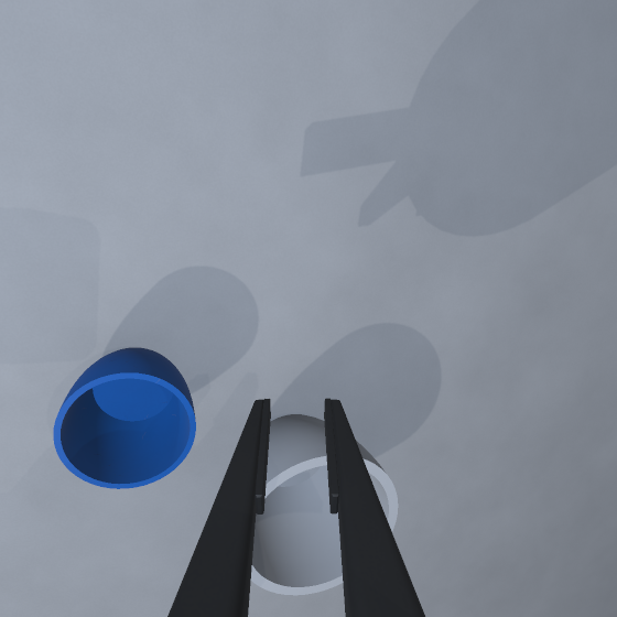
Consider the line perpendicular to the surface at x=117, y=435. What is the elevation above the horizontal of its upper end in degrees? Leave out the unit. 14
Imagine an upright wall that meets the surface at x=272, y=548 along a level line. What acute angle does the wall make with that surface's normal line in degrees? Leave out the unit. 81
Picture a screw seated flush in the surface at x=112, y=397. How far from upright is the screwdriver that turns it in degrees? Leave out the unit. 0
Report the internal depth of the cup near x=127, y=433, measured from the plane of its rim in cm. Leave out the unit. 3.6
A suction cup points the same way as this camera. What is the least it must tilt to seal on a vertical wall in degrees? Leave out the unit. 65
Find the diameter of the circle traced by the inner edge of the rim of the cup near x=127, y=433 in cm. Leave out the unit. 4.4
